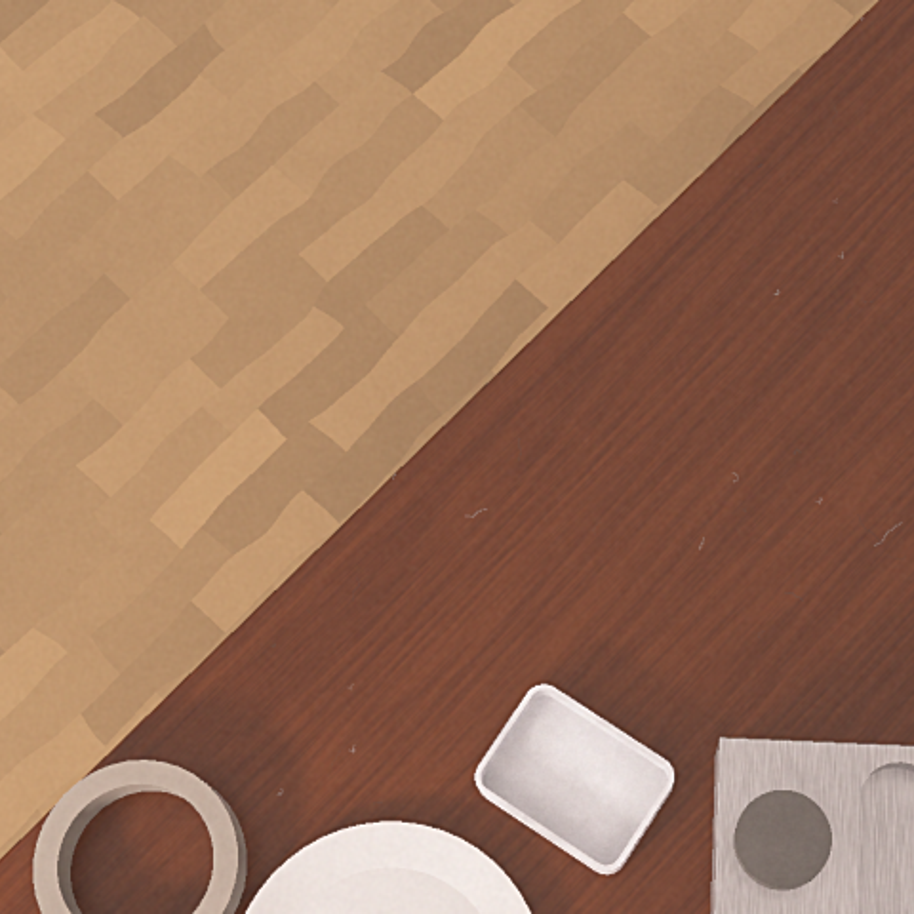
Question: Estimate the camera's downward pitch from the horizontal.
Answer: 72°.

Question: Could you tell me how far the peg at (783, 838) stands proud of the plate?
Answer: 1.4 centimetres.

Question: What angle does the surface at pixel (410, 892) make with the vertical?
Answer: 90°.

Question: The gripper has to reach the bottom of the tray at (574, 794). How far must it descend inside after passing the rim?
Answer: 1.5 centimetres.

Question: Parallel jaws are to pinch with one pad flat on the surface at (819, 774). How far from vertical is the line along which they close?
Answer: 0°.

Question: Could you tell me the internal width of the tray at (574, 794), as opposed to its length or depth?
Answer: 5.7 centimetres.

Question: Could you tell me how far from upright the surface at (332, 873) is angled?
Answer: 69°.

